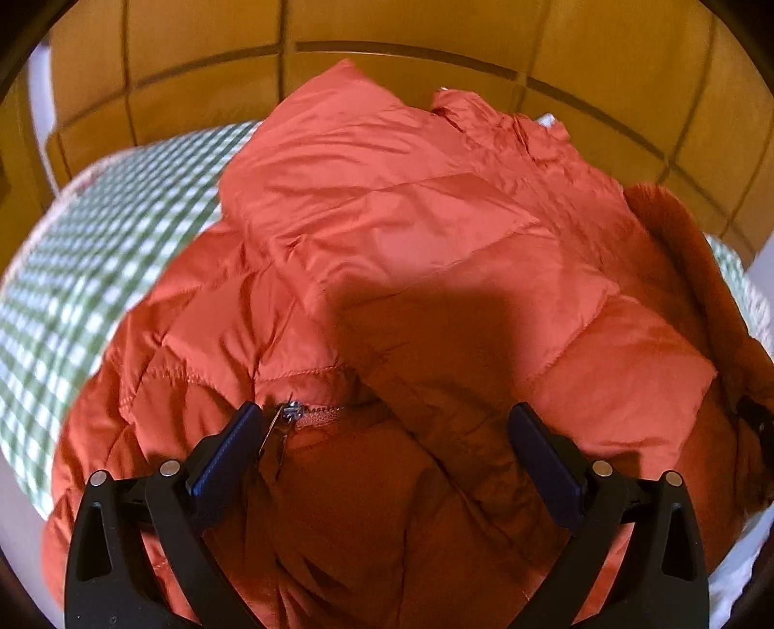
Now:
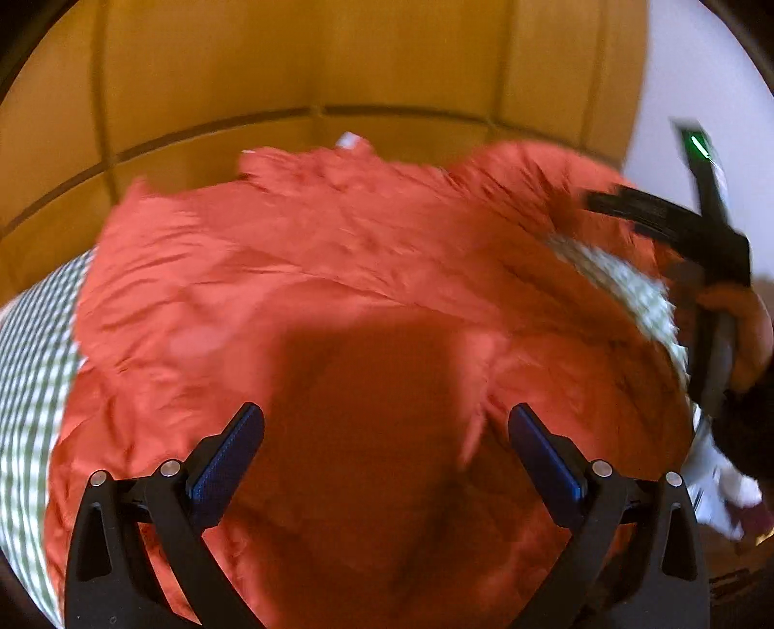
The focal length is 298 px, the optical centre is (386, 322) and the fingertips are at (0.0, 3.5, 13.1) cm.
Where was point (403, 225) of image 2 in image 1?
[601, 225]
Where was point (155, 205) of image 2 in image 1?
[367, 90]
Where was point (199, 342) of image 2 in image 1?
[420, 250]
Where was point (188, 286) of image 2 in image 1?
[408, 184]
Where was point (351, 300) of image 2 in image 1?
[596, 279]
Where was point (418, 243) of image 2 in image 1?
[616, 249]
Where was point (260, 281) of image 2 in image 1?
[496, 213]
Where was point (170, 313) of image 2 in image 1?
[381, 204]
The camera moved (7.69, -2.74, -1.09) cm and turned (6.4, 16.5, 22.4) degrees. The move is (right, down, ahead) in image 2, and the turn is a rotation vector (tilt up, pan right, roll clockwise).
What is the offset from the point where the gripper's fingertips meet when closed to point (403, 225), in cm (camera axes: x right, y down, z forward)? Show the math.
Match in image 1: (601, 225)
Lens distortion: too large to triangulate
Estimated depth ≈ 29.4 cm
Right of the camera ≈ 1.7 cm
Down from the camera ≈ -9.9 cm
From the fingertips = (right, down, depth) - fingertips = (1.7, -9.9, 29.4) - (0.0, 3.5, 13.1) = (1.7, -13.4, 16.3) cm
Between the fingers? no
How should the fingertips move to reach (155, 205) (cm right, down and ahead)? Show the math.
Match in image 1: (367, 90)
Lens distortion: too large to triangulate
Estimated depth ≈ 19.2 cm
Right of the camera ≈ -20.8 cm
Down from the camera ≈ -10.5 cm
From the fingertips = (right, down, depth) - fingertips = (-20.8, -10.5, 19.2) - (0.0, 3.5, 13.1) = (-20.8, -14.0, 6.1) cm
Between the fingers? no
